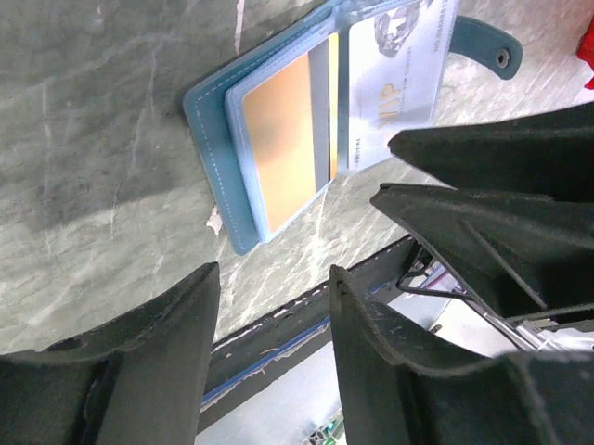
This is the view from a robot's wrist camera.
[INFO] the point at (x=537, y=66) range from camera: 383 mm.
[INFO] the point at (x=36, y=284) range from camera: 148 mm.
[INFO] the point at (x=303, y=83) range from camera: 165 mm.
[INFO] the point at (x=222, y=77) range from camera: 144 mm.
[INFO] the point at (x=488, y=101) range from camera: 349 mm.
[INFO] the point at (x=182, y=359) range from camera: 97 mm.
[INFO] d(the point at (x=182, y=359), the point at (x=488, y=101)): 347 mm.
